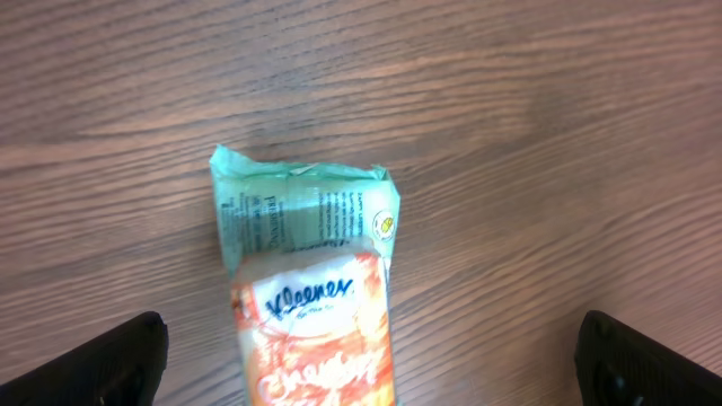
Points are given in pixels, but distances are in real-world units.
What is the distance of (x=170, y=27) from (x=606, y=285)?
0.395 metres

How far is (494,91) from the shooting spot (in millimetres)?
277

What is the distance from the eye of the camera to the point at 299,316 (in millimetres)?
125

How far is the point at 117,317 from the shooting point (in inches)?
9.14

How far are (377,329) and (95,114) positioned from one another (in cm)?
20.8

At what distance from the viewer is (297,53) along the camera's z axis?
239 mm

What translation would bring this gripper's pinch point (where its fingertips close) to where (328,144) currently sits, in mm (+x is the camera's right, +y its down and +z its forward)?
(-22, -74, 156)

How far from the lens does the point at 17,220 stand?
8.38 inches

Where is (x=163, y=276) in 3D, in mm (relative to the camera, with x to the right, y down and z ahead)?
(-129, 47, 236)

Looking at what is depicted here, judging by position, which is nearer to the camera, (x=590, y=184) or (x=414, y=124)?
(x=414, y=124)

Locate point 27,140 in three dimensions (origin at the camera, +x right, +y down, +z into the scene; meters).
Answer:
(-0.193, -0.037, 0.209)

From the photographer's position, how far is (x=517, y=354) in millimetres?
311

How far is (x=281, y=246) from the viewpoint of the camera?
5.57 inches

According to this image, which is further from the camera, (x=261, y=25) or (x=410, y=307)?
(x=410, y=307)

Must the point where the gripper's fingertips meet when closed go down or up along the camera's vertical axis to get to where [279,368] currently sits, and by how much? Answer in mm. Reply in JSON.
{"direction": "down", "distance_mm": 24}

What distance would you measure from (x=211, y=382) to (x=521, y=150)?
0.286m

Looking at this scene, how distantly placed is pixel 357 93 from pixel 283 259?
15.6 centimetres

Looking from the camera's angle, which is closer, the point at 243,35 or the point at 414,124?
the point at 243,35

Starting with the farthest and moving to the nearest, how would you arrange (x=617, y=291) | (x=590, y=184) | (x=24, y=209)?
1. (x=617, y=291)
2. (x=590, y=184)
3. (x=24, y=209)

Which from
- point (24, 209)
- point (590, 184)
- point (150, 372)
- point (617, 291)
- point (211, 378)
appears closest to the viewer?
point (150, 372)

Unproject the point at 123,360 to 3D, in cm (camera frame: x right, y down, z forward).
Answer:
(-5.5, 3.6, 8.3)

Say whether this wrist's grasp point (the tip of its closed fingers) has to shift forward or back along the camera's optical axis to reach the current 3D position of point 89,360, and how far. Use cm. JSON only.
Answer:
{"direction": "back", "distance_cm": 2.0}

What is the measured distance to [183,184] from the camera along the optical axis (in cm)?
23.2

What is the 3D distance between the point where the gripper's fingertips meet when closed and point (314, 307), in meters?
0.034

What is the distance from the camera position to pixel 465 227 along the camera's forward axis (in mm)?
284

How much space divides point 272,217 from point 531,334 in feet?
0.887

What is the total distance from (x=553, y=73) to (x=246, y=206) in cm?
26.5
